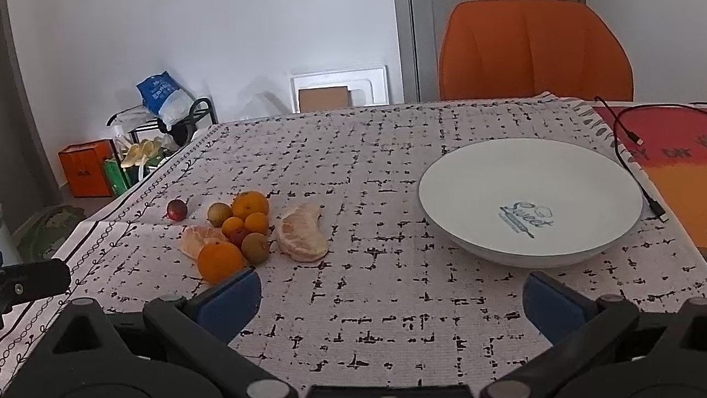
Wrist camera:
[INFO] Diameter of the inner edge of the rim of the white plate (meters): 0.192
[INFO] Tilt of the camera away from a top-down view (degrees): 60
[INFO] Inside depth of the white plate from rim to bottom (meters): 0.033
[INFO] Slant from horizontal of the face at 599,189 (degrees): 36
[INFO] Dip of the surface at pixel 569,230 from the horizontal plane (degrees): 3
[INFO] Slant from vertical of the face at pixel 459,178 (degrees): 53
